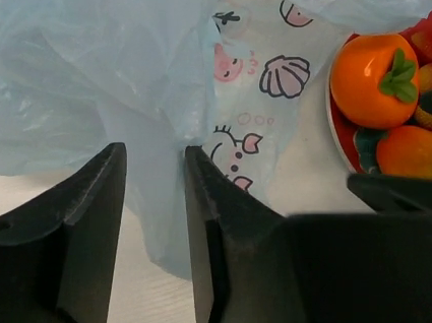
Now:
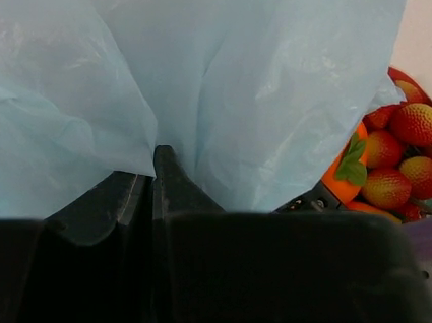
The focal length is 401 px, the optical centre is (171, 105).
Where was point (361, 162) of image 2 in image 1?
[412, 83]
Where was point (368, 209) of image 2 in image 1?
[418, 127]
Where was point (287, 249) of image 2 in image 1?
on the gripper
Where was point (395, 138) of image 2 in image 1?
out of view
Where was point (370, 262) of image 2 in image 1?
on the gripper
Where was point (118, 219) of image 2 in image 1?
on the gripper
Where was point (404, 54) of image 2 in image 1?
out of view
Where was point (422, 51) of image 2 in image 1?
out of view
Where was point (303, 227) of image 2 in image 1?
on the gripper
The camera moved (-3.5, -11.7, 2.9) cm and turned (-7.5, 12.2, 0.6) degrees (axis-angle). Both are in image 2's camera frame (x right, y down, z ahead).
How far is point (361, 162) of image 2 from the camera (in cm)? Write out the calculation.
In image 1: (412, 83)
Lens distortion: small
With the camera's turn undone = (412, 83) rotated by (7.5, -12.2, -0.6) degrees = (310, 32)
Shift in y = 32 − 162 = -130 px
Pixels from centre = 32 − 105 = -73 px
Depth = (focal length × move down − pixels from centre × move ahead) / shift = (401 × (-11.7) − (-73) × 2.9) / (-130) = (-4691.7 − (-211.7)) / (-130) = -4480 / (-130) = 34.5 cm
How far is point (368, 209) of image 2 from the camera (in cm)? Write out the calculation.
In image 1: (418, 127)
Lens distortion: small
With the camera's turn undone = (418, 127) rotated by (7.5, -12.2, -0.6) degrees = (313, 73)
Shift in y = 73 − 209 = -136 px
Pixels from centre = 73 − 105 = -32 px
Depth = (focal length × move down − pixels from centre × move ahead) / shift = (401 × (-11.7) − (-32) × 2.9) / (-136) = (-4691.7 − (-92.8)) / (-136) = -4598.9 / (-136) = 33.8 cm
